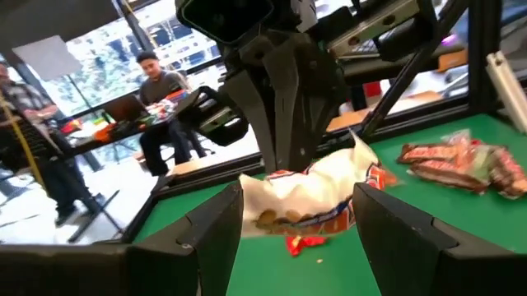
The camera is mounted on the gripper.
Seen from the camera, is the motion right or left when the hand shifts sideways from where the packet near (297, 202) is to where the small brown-wrapped candy bar near (438, 171) is?
Answer:
Right
To slide the small brown-wrapped candy bar near (438, 171) away from the packet near (297, 202), which way do I push it, right or left, from the camera's view?
Answer:
Right
Which would a tape measure from the camera show a bigger reading for, the brown candy bar near (507, 175) or the packet near (297, 202)?
Answer:
The brown candy bar
Moving straight from the camera at a steady speed, which of the packet near (297, 202) or the small brown-wrapped candy bar near (438, 171) would be reached later?
Answer:
The small brown-wrapped candy bar
